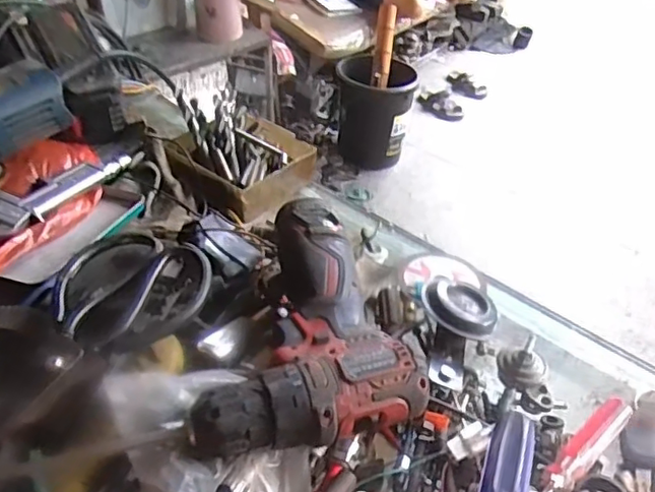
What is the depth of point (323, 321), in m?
0.389
